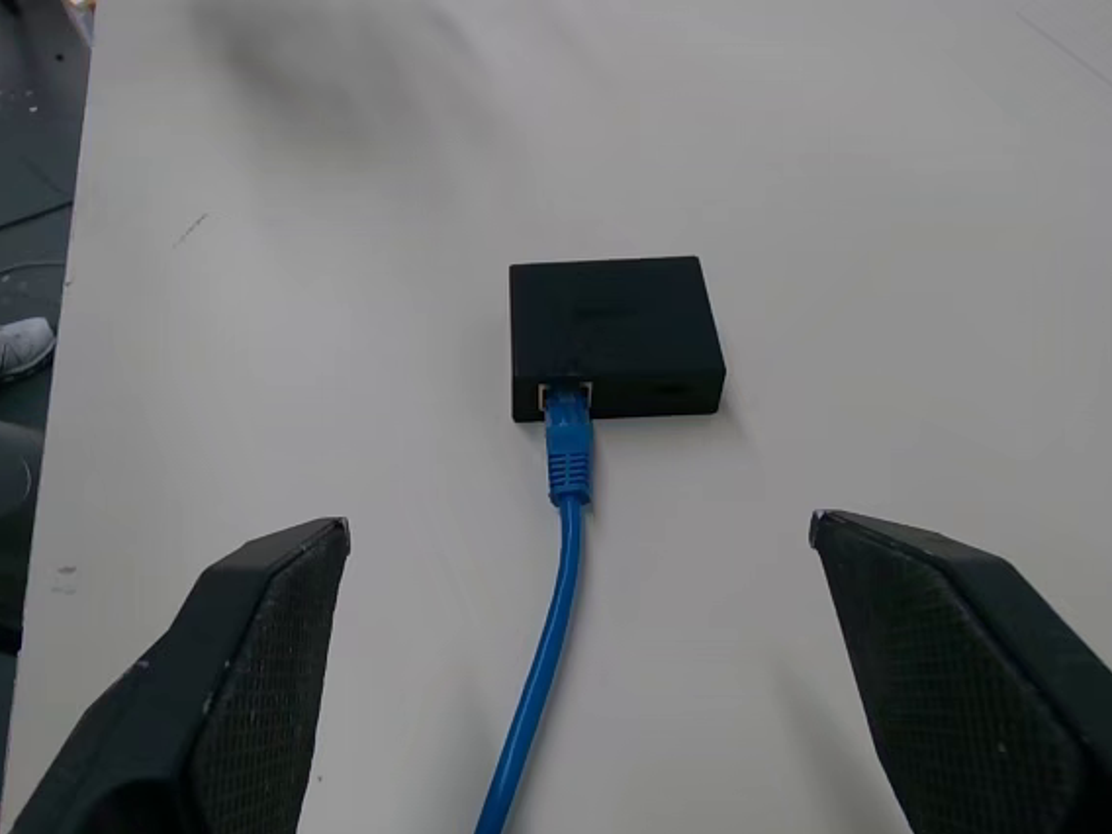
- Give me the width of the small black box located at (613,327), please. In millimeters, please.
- 51 mm.
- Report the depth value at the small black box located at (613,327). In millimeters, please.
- 197 mm.
